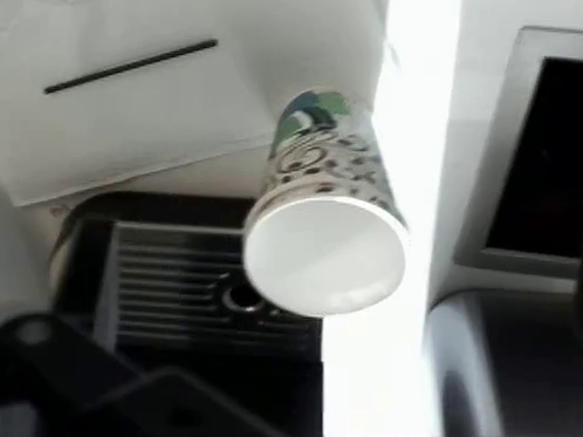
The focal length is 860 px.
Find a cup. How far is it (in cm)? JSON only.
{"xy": [322, 231], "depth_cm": 43.2}
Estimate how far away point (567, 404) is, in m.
0.534
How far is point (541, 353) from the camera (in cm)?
56.9
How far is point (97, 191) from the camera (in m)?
0.607
